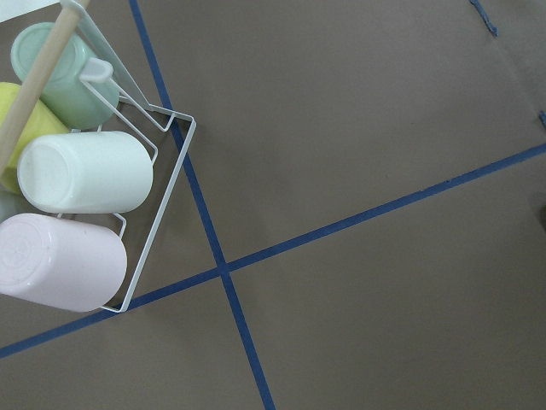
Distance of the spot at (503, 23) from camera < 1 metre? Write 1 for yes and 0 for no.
1
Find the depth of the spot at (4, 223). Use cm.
27.8 centimetres
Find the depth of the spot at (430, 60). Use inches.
18.7 inches
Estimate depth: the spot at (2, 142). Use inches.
11.1 inches
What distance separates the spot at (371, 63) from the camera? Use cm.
47.5 centimetres
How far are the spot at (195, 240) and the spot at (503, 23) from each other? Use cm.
45.2 centimetres
